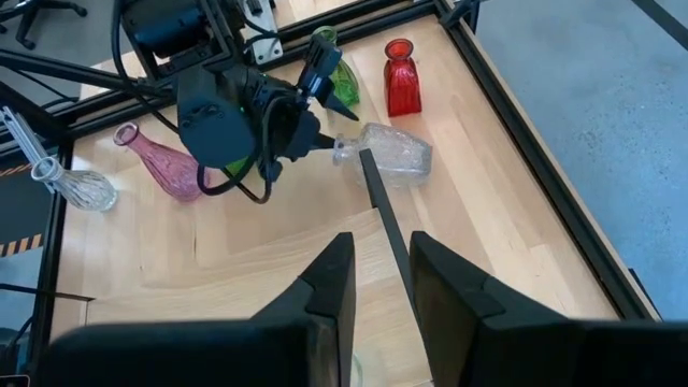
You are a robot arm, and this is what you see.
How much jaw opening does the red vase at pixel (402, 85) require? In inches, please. I'd put it at 1.8 inches.
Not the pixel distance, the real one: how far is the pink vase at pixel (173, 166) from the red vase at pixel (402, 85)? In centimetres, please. roughly 34.6 centimetres
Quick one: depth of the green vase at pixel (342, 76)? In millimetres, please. The camera is 541 millimetres from the green vase at pixel (342, 76).
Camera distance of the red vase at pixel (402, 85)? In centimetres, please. The camera is 49.2 centimetres from the red vase at pixel (402, 85).
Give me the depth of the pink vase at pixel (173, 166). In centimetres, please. It's about 49.9 centimetres away.
